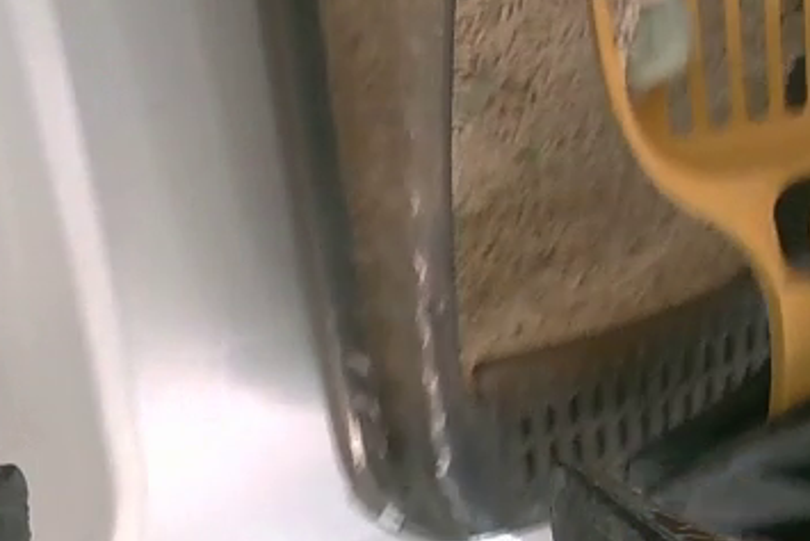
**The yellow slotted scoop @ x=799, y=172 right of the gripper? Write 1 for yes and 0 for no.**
1

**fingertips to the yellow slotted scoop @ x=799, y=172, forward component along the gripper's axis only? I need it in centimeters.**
10.0 centimeters

